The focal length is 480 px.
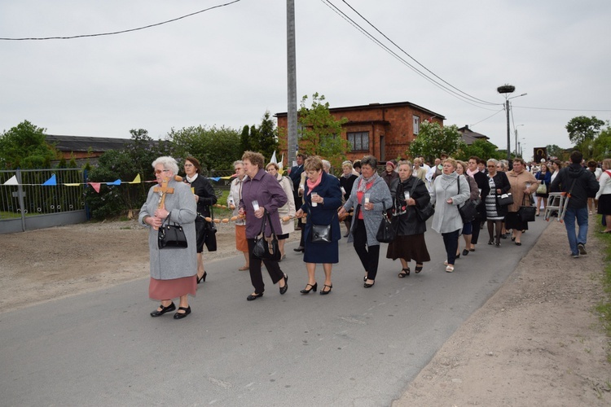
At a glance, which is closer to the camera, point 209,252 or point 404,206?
point 404,206

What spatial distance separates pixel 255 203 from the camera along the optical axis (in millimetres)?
6215

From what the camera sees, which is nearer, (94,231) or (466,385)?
(466,385)

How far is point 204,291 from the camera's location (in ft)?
23.2

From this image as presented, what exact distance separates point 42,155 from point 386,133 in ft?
110

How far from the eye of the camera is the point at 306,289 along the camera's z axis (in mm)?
6816

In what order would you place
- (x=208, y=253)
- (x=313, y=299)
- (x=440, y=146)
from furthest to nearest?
(x=440, y=146) → (x=208, y=253) → (x=313, y=299)

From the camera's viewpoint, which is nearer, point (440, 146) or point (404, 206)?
point (404, 206)

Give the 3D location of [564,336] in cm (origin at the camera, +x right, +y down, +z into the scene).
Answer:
(261, 134, 488)

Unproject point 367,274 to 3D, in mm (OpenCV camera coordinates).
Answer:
(921, 1054, 7152)

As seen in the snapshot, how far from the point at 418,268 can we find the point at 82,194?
13.3 m

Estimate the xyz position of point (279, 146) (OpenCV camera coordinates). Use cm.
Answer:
(-213, -470, 4016)

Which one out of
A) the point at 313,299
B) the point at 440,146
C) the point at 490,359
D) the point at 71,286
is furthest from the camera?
the point at 440,146

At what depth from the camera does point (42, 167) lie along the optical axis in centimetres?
1934

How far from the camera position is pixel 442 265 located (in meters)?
8.61

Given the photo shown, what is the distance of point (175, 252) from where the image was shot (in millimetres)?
5559

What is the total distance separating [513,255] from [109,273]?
7.72m

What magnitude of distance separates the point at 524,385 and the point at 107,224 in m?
14.8

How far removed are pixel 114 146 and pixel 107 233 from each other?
60.4 m

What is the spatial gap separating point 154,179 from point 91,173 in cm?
212

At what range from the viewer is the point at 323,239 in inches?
258

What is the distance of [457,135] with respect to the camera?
131 ft

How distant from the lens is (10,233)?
14.1m
